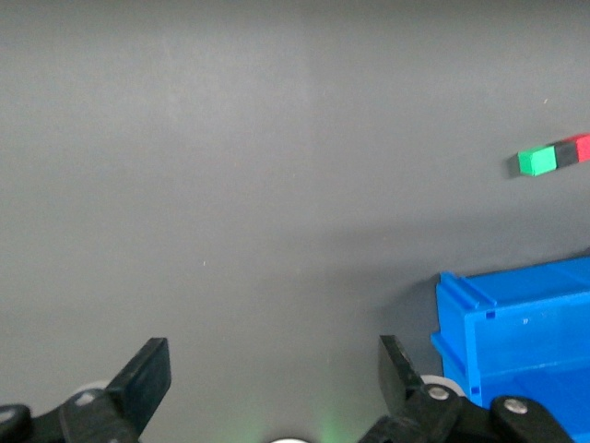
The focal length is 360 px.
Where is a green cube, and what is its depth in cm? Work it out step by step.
Position in the image: (537, 161)
Edges: (535, 148), (539, 174)
Apparent size = √((539 − 535)² + (174 − 148)²) = 26 px
Actual size ≈ 4.2 cm
Depth = focal length × actual size / apparent size = 360 × 4.2 / 26 = 58.2 cm
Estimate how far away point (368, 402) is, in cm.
67.7
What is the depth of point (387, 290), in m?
0.628
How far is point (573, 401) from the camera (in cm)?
59.0
